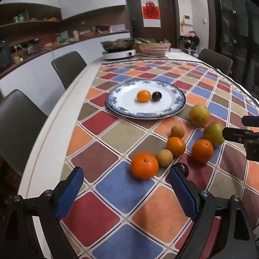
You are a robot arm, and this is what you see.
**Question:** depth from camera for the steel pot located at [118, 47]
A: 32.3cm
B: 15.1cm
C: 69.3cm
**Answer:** C

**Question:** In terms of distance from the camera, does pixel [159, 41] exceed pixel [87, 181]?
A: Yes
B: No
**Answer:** A

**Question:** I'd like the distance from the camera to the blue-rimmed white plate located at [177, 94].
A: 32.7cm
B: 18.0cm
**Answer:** A

